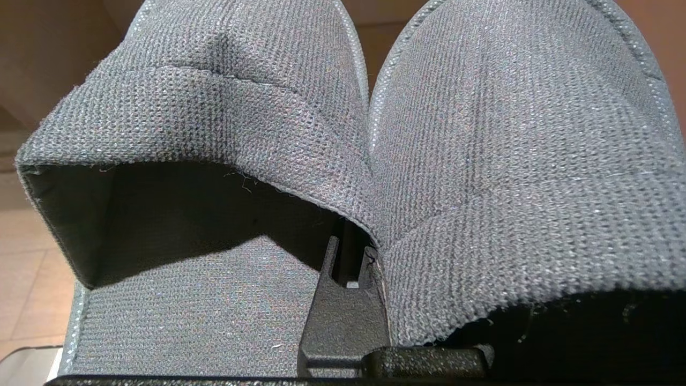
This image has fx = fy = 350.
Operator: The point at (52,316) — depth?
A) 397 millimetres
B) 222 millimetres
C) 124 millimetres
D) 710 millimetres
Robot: D)
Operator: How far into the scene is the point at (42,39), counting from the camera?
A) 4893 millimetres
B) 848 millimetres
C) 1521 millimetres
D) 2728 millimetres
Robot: B)
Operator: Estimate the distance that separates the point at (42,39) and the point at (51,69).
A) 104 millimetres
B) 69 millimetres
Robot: B)
